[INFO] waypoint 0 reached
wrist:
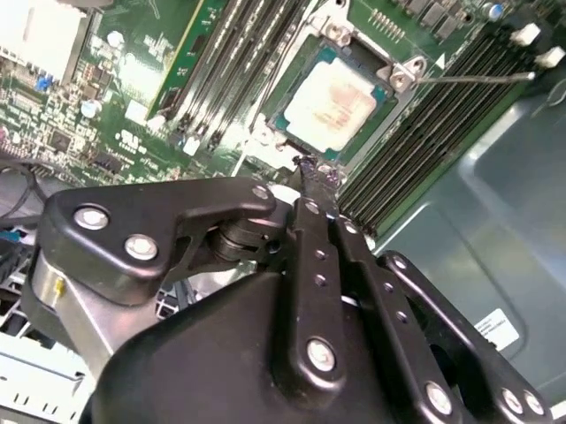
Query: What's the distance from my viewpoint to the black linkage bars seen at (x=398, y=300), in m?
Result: 0.091 m
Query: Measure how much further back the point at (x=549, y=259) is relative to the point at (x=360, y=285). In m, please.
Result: 0.050 m
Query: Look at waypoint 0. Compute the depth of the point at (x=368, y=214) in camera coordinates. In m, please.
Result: 0.246 m
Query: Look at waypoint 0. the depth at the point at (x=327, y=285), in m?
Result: 0.082 m
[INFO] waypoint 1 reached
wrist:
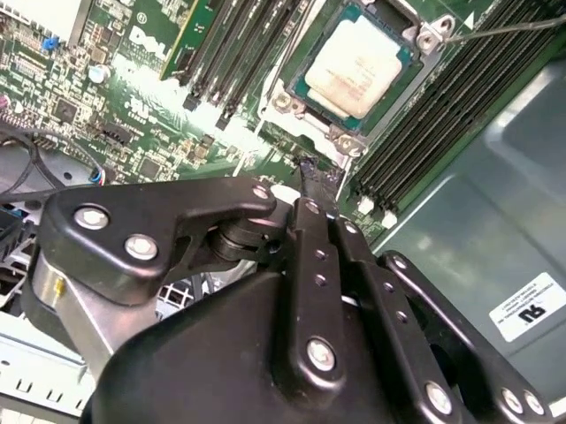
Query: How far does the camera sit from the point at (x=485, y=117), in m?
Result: 0.212 m
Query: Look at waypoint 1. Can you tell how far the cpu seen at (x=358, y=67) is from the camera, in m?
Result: 0.191 m
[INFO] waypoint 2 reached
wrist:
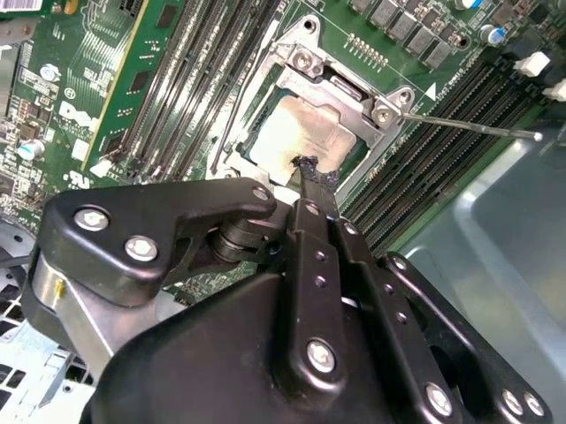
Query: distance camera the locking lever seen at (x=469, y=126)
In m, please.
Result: 0.127 m
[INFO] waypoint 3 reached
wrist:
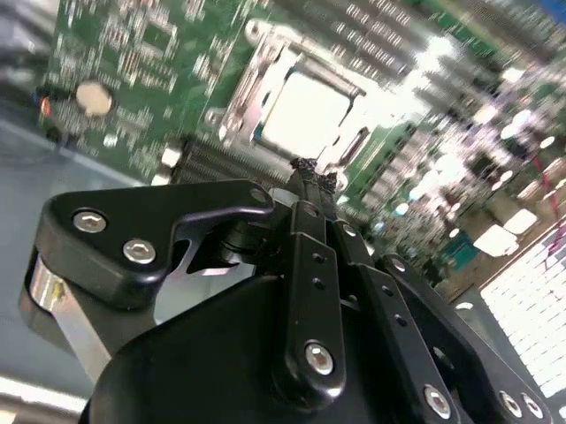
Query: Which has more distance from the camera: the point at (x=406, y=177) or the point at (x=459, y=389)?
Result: the point at (x=406, y=177)
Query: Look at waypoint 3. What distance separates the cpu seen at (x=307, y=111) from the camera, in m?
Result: 0.204 m
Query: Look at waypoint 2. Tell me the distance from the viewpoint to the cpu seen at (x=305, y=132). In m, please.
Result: 0.171 m
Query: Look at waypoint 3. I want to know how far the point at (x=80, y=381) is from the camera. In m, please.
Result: 0.122 m
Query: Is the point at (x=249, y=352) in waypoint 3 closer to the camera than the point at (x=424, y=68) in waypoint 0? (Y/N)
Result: Y
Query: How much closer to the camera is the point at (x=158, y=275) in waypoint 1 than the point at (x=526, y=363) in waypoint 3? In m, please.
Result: 0.125 m
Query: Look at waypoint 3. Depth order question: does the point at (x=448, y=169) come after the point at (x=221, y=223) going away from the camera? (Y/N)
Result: Y
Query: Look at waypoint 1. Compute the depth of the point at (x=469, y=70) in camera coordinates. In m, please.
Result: 0.197 m
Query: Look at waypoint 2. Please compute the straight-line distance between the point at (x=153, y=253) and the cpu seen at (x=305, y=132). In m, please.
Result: 0.117 m
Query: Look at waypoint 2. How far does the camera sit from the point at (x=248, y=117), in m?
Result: 0.174 m
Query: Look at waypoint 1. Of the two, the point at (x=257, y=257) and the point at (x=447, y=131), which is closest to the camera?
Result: the point at (x=257, y=257)
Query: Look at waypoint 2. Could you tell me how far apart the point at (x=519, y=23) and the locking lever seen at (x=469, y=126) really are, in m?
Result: 0.065 m
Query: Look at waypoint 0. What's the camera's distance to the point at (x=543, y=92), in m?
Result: 0.196 m
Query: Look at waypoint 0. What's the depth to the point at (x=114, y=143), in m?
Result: 0.225 m
